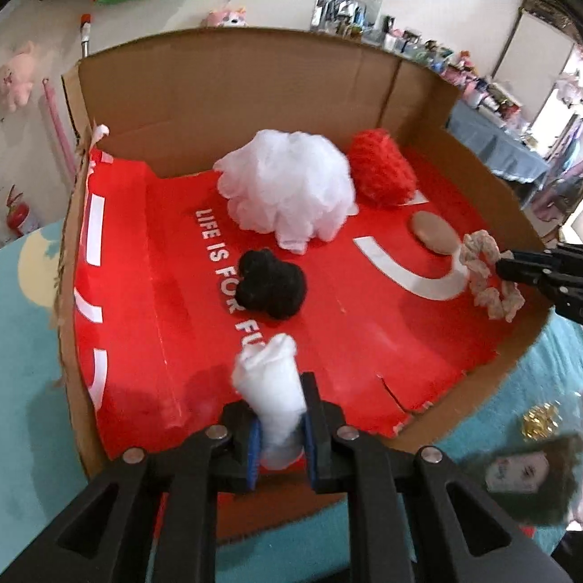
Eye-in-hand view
Can you tell me if the black scrunchie is narrow enough for a gripper that opens to 2 centimeters? (yes/no)
no
What horizontal direction, left or right, takes the black scrunchie to the cardboard box seen at 178,100 in this picture?
left
Judging by the image, which way, down or up, should the black scrunchie go to reach the cardboard box seen at 178,100?
up
